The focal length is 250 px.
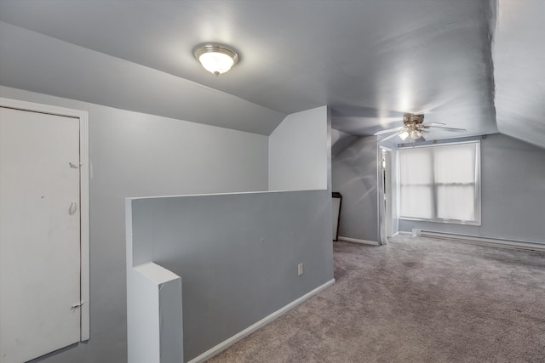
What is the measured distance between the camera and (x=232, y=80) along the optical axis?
241cm

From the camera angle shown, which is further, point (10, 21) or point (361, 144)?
point (361, 144)

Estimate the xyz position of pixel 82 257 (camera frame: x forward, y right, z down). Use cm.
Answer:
(215, -165, 66)

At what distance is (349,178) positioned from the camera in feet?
18.3

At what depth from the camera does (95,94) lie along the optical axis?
2168 mm

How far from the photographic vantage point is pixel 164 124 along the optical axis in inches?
109

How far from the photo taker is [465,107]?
126 inches

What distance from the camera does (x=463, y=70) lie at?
2166mm

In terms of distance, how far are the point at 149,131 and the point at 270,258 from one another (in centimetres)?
183

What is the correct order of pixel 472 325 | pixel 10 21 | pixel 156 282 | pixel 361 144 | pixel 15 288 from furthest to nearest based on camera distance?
pixel 361 144 → pixel 472 325 → pixel 15 288 → pixel 10 21 → pixel 156 282

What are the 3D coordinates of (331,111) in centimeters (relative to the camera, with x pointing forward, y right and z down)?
(343, 82, -97)

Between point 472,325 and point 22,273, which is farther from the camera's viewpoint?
point 472,325

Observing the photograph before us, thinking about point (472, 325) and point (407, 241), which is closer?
point (472, 325)

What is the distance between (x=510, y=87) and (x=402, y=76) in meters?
0.88

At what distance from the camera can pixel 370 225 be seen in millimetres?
5250

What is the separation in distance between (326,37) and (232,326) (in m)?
2.34

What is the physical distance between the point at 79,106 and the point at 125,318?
2000 millimetres

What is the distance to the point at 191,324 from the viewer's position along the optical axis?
181 centimetres

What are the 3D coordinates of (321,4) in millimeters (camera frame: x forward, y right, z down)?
(1364, 270, -976)

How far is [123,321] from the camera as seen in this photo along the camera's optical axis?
2.36 metres

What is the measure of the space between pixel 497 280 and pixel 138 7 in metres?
4.77

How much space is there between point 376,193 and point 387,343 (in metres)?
3.50

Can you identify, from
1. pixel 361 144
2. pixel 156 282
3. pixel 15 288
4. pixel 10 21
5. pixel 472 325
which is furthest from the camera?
pixel 361 144
